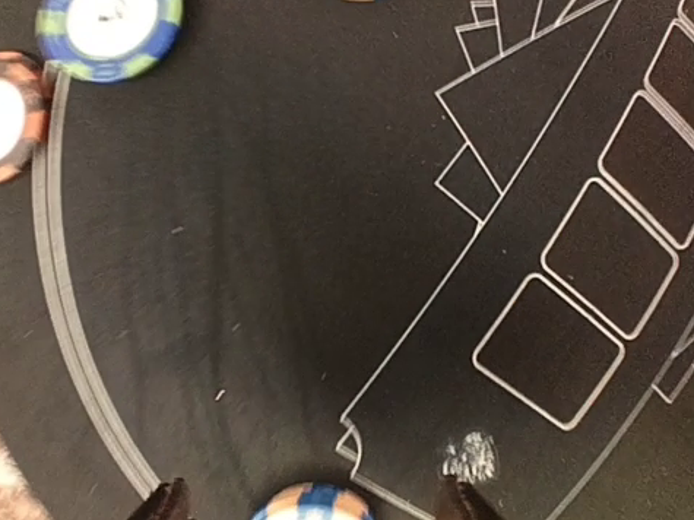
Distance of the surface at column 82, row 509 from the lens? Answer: 0.142 meters or so.
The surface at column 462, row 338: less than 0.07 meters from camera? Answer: No.
